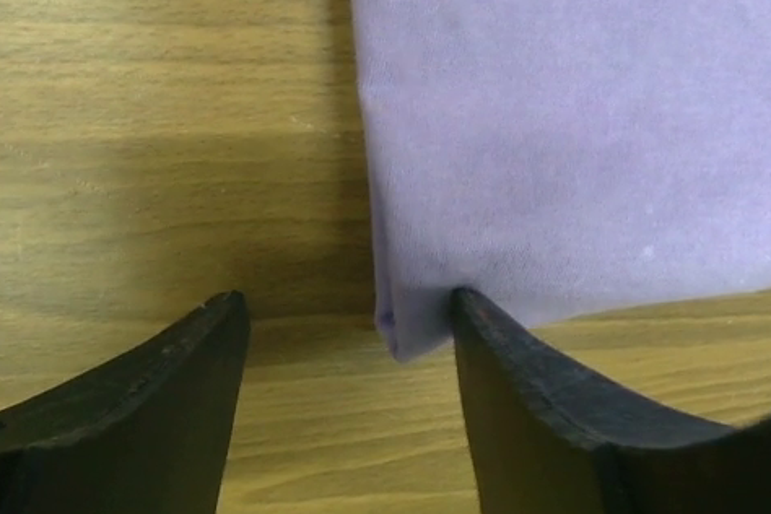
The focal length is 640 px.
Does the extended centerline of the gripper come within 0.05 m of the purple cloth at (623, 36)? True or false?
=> False.
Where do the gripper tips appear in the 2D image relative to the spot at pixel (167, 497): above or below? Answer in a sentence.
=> In the 2D image, the gripper tips are above the spot at pixel (167, 497).
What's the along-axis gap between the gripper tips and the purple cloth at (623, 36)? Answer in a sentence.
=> Counting only the direction the gripper points, the purple cloth at (623, 36) is ahead of the jaw tips by 0.042 m.
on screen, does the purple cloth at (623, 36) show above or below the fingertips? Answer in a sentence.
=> The purple cloth at (623, 36) appears above the fingertips in the image.
